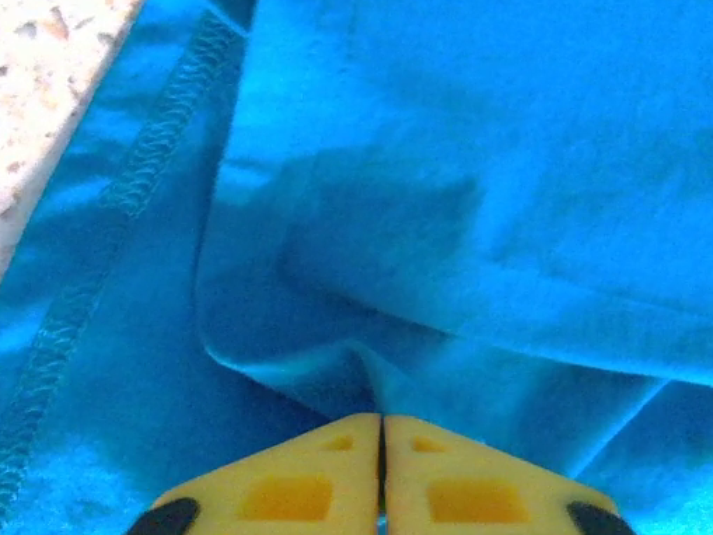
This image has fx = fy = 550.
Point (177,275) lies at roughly 0.124 m from the camera.
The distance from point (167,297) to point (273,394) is 0.033 m.
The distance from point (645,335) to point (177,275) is 0.118 m.
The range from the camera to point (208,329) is 0.123 m.
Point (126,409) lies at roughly 0.120 m from the camera.
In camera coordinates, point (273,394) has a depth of 0.129 m.
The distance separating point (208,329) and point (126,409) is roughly 0.024 m.
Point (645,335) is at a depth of 0.140 m.
